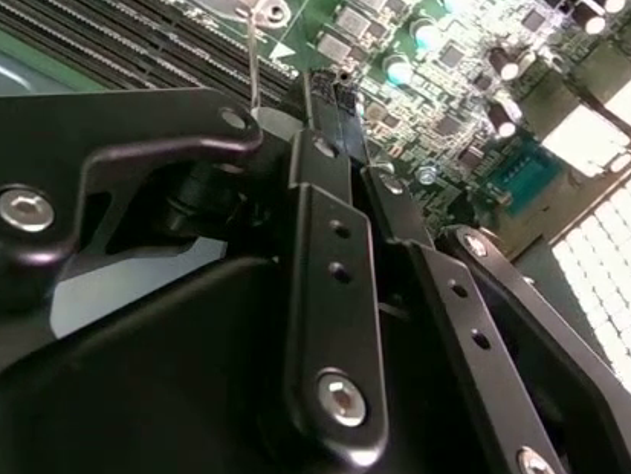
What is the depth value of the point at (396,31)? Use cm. Roughly 20 cm from the viewpoint.
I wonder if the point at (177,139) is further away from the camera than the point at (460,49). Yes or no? no
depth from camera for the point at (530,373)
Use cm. Depth: 11 cm.
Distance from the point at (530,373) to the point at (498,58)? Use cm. Roughly 13 cm in a straight line.
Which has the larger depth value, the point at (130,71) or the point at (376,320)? The point at (130,71) sits farther back.
